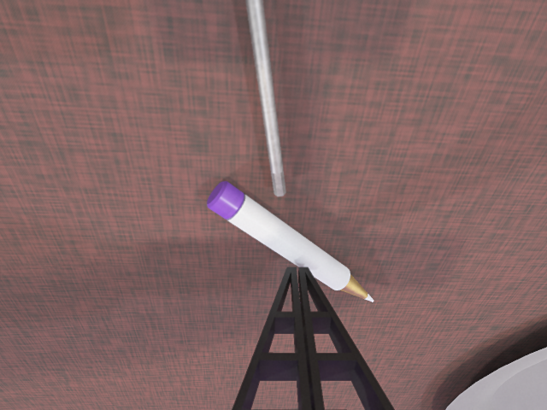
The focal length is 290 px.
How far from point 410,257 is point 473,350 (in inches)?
4.28

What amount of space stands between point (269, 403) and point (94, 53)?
0.805 feet

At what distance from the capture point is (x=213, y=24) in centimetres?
8.4

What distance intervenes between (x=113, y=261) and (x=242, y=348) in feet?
0.310

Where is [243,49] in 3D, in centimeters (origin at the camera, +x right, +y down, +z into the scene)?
(-0.9, -4.7, 8.8)

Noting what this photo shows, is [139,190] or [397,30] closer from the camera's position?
[397,30]

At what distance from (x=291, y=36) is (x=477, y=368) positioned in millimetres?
246

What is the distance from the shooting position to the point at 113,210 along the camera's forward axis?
11.8 centimetres

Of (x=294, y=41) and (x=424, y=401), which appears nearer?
(x=294, y=41)

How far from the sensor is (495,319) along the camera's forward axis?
0.564 ft

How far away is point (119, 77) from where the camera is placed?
0.091m

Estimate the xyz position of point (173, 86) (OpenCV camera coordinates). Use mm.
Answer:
(-32, -38, 93)

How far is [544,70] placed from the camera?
3.72 inches

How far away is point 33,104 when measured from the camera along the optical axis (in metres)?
0.094

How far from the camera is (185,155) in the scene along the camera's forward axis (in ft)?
0.348

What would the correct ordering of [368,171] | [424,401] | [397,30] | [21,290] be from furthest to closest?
[424,401], [21,290], [368,171], [397,30]

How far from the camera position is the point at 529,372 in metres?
0.203
